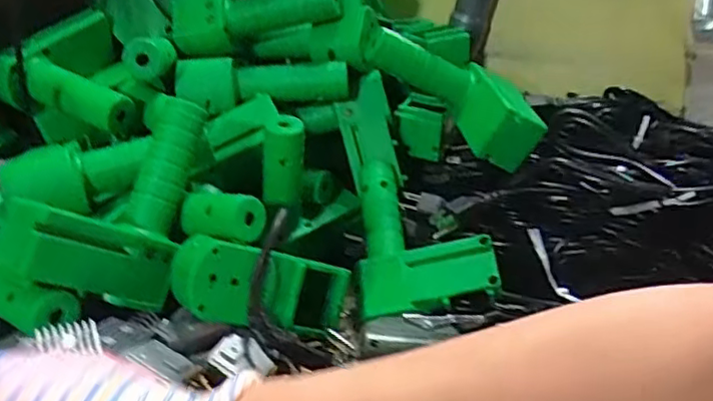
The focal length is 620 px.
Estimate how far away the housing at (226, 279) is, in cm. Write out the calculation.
Endpoints: (170, 272), (341, 309)
Real span: about 12.1 cm
Apparent span = sqrt((341 - 170)^2 + (309 - 272)^2) = 175 px
Depth = focal length * real span / apparent span = 620 * 12.1 / 175 = 42.9 cm
